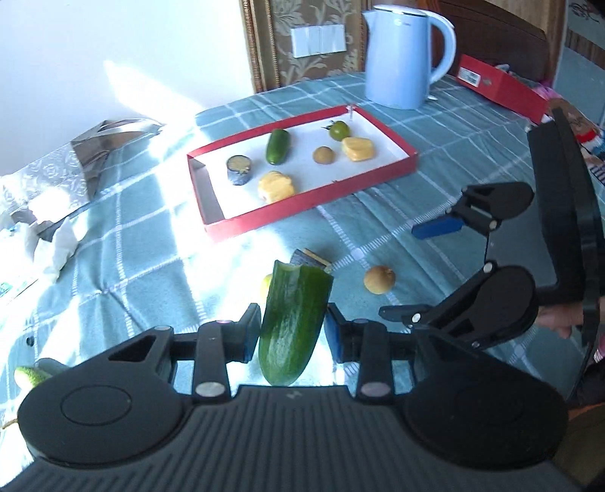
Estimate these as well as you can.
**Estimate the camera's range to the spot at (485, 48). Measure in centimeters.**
85.7 centimeters

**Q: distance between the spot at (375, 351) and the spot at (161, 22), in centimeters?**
80.0 centimeters

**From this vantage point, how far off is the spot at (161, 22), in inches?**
19.4 inches

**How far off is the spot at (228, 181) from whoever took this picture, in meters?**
0.397 meters

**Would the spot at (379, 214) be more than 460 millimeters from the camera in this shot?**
no

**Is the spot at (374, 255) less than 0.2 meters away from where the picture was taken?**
no

